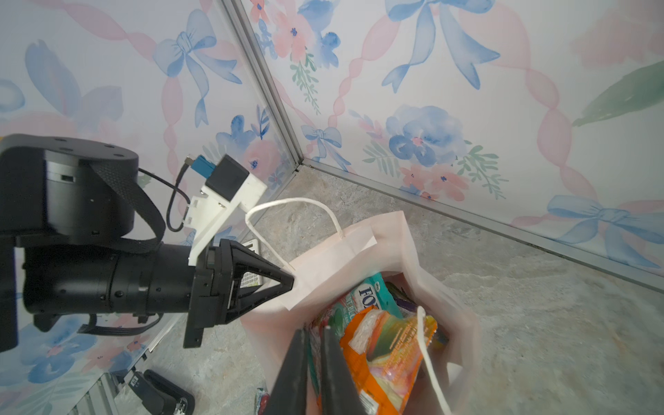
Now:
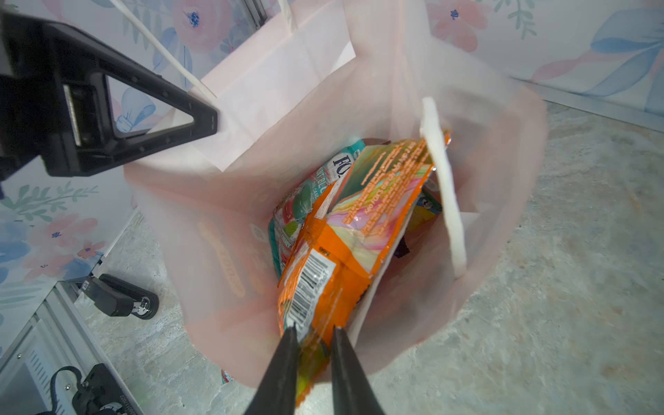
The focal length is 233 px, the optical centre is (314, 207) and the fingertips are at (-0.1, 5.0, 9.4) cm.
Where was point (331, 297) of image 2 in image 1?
out of view
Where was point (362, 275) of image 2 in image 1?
[394, 411]
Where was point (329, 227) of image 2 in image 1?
[372, 376]
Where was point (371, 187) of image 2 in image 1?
[395, 352]
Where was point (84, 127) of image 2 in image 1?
[232, 297]
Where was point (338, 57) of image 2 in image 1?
[366, 243]
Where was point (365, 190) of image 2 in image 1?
[392, 353]
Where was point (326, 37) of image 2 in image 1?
[360, 237]
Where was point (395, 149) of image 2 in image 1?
[407, 327]
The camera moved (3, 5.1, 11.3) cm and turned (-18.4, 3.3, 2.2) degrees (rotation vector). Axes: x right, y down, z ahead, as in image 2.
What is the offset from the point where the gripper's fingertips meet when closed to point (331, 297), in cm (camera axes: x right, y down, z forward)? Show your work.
In image 1: out of view, so can't triangulate
Depth ≈ 9.7 cm
Right of the camera ≈ 0.7 cm
Down from the camera ≈ 3.5 cm
Offset = (right, down, depth) − fingertips = (0.7, 3.5, 9.7) − (-0.1, 5.0, 9.4) = (0.8, -1.5, 0.3) cm
Would the fingertips close on that exact spot? maybe
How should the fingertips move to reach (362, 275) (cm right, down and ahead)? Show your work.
In image 1: (394, 411)
Lens distortion: small, but non-square pixels can throw off triangulation
Depth ≈ 9.8 cm
Right of the camera ≈ 2.0 cm
Down from the camera ≈ 2.6 cm
Offset = (right, down, depth) − fingertips = (2.0, 2.6, 9.8) − (-0.1, 5.0, 9.4) = (2.1, -2.4, 0.4) cm
Would the fingertips close on that exact spot? no
